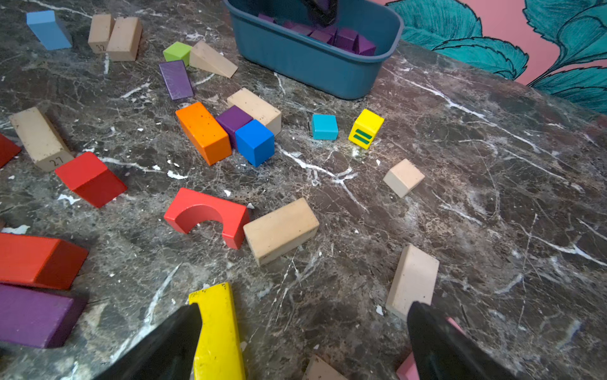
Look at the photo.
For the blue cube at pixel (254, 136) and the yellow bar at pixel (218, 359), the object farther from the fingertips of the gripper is the blue cube.
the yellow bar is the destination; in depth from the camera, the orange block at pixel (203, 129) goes closer
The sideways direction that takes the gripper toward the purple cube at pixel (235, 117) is left.
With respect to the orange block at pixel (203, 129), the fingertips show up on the right side of the frame.
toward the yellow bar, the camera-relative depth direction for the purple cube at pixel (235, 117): closer
